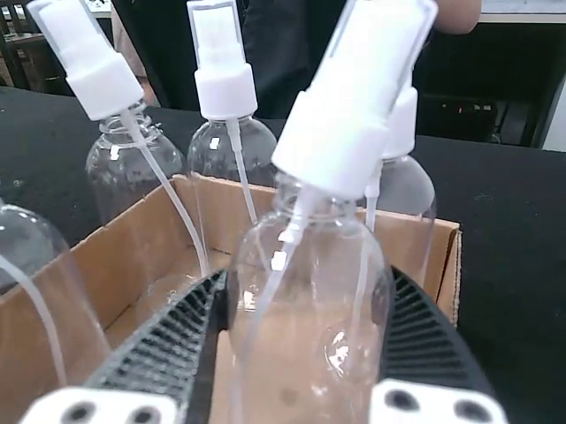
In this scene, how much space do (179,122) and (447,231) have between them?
0.361 m

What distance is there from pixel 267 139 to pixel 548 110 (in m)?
1.759

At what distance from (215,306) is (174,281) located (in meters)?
0.104

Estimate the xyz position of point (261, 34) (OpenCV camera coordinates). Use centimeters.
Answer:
(-2.1, -22.2, 51.8)

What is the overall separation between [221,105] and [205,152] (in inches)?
0.81

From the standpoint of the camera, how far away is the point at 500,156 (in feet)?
1.076

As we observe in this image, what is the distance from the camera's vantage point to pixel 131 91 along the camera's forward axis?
14.4 cm

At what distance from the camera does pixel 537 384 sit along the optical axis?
0.544 ft

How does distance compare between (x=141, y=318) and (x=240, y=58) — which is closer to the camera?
(x=240, y=58)

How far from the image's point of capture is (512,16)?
1308mm

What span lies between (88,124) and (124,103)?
1.252 ft

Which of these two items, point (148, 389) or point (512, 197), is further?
point (512, 197)

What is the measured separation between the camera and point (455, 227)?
173 mm

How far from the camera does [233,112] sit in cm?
15.2

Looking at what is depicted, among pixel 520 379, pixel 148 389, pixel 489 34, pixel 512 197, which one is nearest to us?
pixel 148 389

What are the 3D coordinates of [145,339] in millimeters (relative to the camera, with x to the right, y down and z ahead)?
(-31, 31, 94)

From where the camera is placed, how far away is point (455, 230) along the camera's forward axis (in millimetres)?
173

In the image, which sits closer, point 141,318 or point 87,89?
point 87,89

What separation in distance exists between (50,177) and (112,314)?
0.710ft

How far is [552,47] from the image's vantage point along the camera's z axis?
1447mm

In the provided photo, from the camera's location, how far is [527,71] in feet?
4.974

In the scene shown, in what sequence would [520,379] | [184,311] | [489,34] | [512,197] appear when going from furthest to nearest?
[489,34] → [512,197] → [520,379] → [184,311]

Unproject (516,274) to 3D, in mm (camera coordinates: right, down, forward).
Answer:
(129, 36, 219)
